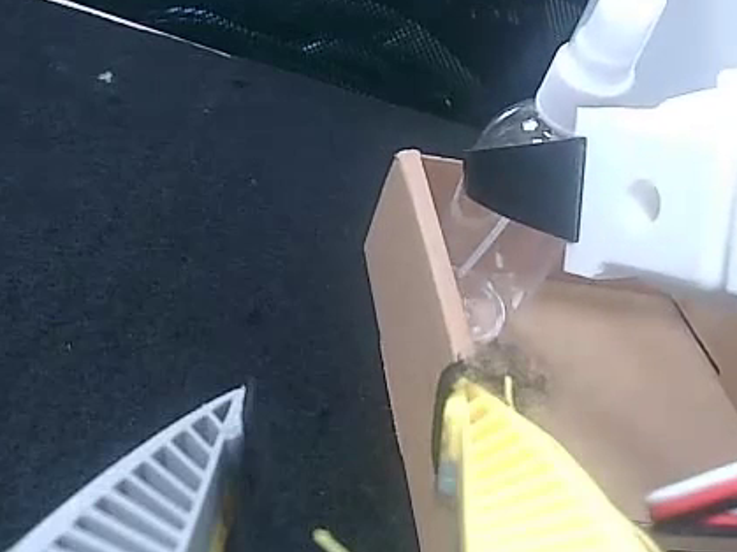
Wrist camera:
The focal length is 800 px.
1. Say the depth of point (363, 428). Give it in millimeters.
~273 mm.
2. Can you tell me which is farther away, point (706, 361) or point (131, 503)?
Point (706, 361).
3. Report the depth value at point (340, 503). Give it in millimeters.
~248 mm.
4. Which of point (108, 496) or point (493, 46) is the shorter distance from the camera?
Point (108, 496).
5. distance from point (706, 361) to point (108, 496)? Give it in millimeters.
~302 mm.
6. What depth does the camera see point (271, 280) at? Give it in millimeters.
~312 mm.
